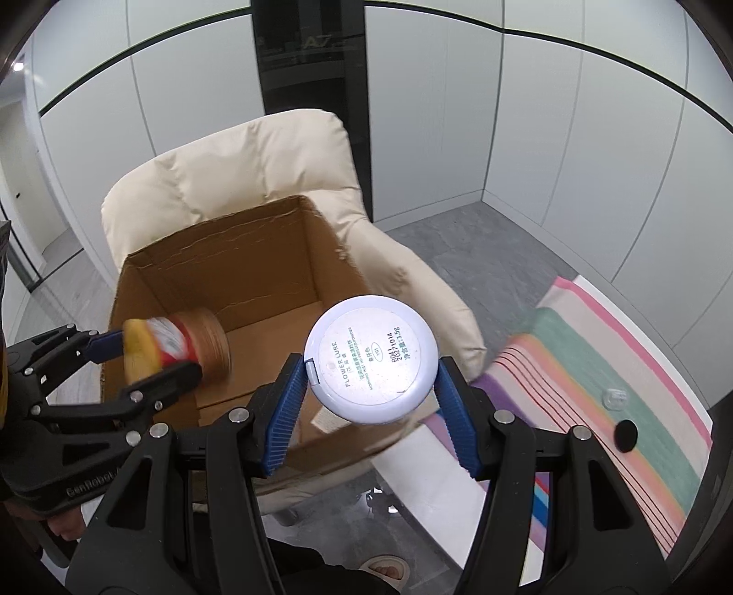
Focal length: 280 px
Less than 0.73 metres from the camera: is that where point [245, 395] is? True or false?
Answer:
true
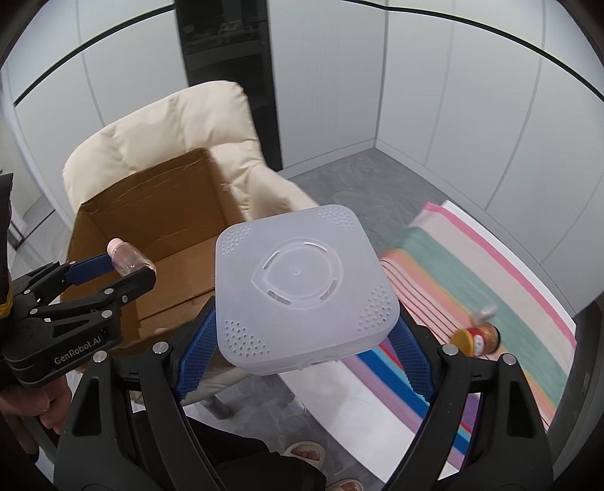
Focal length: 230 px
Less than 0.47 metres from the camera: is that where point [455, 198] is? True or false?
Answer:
false
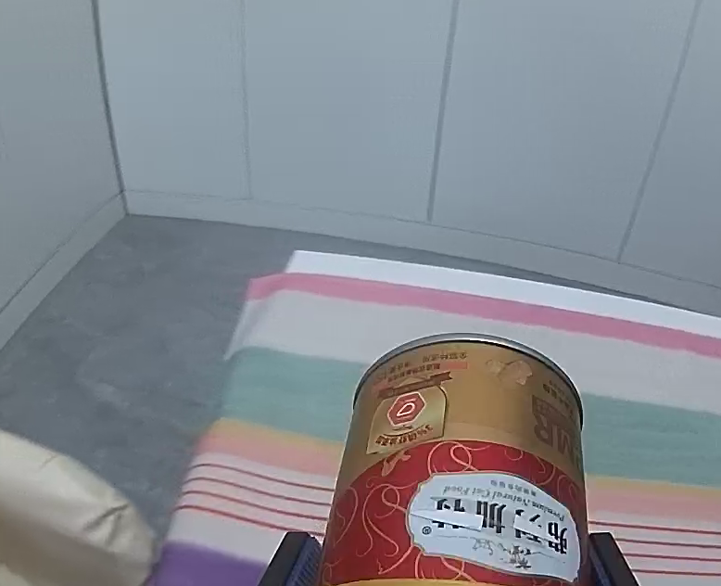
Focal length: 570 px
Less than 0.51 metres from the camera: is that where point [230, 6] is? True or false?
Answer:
false
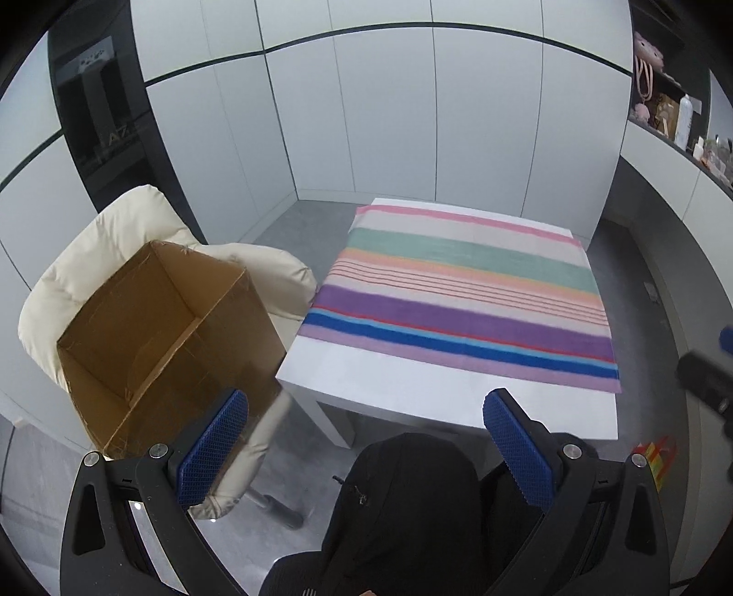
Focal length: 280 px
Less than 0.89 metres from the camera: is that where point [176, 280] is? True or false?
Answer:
true
